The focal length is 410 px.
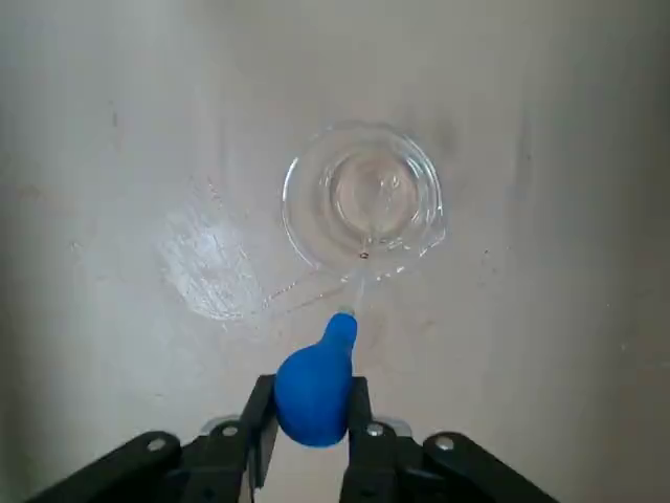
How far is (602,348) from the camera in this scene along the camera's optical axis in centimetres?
33.7

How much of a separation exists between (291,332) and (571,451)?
270 millimetres

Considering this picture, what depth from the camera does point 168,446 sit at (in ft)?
0.336

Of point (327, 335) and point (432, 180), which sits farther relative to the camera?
point (432, 180)

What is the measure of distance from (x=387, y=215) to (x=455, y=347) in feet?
0.429

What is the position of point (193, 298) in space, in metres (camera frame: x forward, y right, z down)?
(0.388, -0.137, 0.043)

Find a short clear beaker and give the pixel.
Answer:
[360,199]

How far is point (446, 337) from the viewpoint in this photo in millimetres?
356

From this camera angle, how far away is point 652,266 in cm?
32.1

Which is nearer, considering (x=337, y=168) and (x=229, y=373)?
(x=337, y=168)

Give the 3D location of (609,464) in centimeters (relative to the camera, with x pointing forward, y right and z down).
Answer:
(35.3, 24.0, 18.5)

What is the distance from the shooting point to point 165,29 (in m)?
0.350

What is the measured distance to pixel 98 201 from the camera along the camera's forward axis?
0.387m

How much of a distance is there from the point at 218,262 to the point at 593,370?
0.342m

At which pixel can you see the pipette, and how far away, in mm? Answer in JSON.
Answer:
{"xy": [315, 385], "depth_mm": 135}

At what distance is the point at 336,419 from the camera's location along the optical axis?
13.4cm

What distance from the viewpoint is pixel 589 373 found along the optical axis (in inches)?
13.47

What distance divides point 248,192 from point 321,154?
0.074 metres
